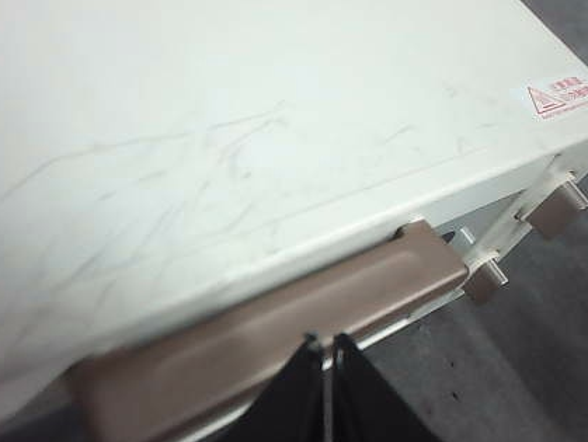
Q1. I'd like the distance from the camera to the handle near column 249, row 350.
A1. ~7.4 in.

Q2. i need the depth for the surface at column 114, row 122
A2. ~8.2 in.

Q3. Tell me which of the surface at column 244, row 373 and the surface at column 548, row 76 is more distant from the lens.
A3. The surface at column 548, row 76.

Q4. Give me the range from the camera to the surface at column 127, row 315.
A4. ~6.7 in.

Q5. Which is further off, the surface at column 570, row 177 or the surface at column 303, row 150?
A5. The surface at column 570, row 177.

